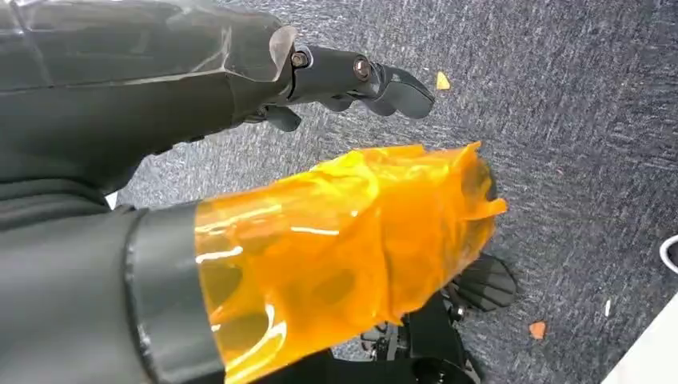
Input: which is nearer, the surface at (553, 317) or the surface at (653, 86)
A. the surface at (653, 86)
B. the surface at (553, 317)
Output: A.
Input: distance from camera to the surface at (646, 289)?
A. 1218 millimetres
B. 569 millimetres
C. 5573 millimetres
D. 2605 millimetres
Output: B.
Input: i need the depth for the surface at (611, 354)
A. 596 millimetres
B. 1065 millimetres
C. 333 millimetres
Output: A.
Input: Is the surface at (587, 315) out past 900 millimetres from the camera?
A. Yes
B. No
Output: B.
